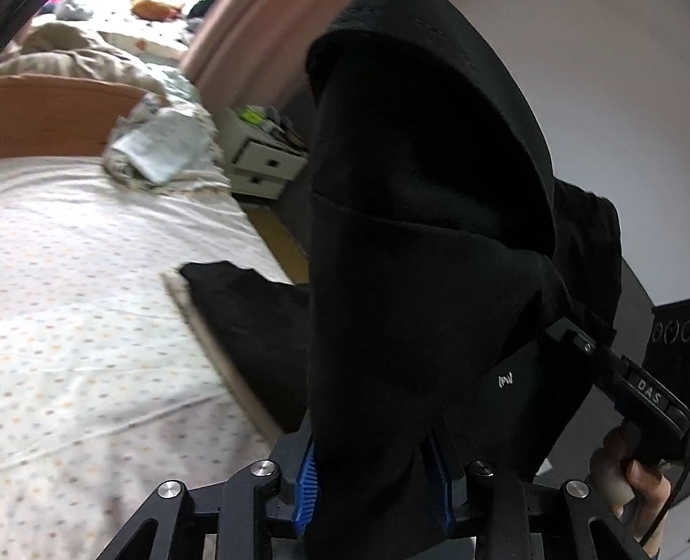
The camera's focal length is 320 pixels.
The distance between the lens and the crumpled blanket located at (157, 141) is 65.5 cm.
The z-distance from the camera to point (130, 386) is 33.0 cm.
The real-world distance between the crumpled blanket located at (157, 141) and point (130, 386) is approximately 62.3 cm.
